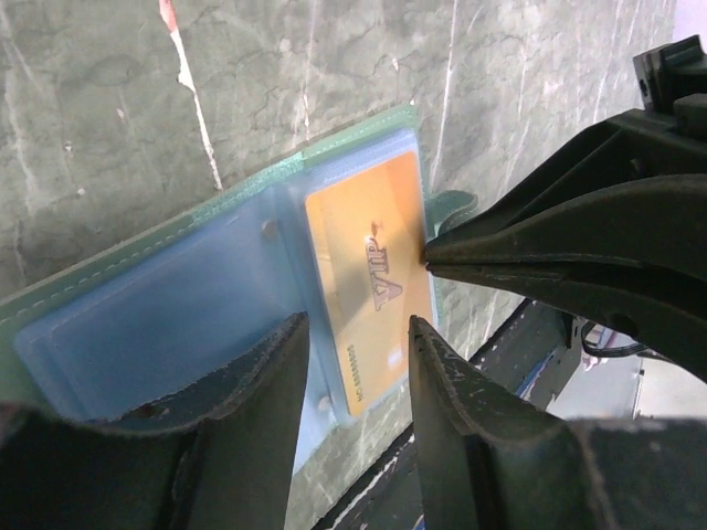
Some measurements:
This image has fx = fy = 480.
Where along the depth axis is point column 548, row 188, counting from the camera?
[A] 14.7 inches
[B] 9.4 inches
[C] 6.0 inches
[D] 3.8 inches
C
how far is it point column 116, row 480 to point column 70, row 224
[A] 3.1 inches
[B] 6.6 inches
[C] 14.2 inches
A
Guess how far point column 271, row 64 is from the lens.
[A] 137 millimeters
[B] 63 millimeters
A
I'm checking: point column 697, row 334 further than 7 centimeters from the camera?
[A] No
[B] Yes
B
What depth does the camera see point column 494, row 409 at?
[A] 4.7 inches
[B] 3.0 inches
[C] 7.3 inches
B
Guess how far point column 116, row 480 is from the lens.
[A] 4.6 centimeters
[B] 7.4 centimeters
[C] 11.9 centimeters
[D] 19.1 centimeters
A
